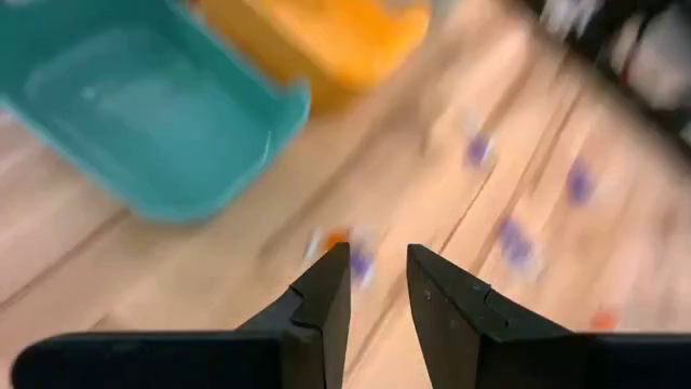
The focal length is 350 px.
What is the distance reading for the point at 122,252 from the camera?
253 millimetres

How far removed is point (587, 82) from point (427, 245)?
1.374 feet

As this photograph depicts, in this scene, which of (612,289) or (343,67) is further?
(612,289)

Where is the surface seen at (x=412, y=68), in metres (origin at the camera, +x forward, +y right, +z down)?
(0.419, 0.077, -0.155)

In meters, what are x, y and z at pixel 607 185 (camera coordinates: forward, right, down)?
(0.471, 0.352, -0.017)

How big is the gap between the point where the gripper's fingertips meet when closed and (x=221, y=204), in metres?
0.135

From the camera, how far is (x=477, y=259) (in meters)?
0.358

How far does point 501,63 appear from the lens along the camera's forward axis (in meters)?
0.481

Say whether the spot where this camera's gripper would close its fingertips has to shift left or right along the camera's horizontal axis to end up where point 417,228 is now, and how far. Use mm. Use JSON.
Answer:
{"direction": "right", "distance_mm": 58}

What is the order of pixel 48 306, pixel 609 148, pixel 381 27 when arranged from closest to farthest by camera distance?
pixel 48 306, pixel 381 27, pixel 609 148

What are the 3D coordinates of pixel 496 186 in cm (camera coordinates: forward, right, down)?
(40.0, 16.9, -1.3)

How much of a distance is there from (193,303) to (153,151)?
12.5 centimetres

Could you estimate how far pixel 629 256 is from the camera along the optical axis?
0.439 m

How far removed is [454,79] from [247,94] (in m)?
0.264

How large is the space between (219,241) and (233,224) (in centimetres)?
1.8

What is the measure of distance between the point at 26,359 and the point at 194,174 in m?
0.269

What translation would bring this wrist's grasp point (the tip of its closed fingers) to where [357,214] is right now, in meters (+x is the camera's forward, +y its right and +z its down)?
(0.219, -0.001, -0.004)

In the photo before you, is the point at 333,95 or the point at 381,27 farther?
the point at 381,27

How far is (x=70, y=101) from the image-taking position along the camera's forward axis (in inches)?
10.64

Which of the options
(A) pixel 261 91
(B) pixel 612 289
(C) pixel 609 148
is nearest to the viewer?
(A) pixel 261 91

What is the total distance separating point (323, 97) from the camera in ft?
1.033

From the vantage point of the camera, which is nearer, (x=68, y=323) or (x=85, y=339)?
(x=85, y=339)

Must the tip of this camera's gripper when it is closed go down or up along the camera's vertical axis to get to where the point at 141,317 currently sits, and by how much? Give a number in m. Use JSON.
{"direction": "down", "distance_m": 0.065}

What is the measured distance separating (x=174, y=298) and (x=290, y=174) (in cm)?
13.7

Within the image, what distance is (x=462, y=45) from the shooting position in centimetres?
46.4

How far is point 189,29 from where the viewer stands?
0.939 feet

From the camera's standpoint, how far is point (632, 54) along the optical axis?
52.7 centimetres
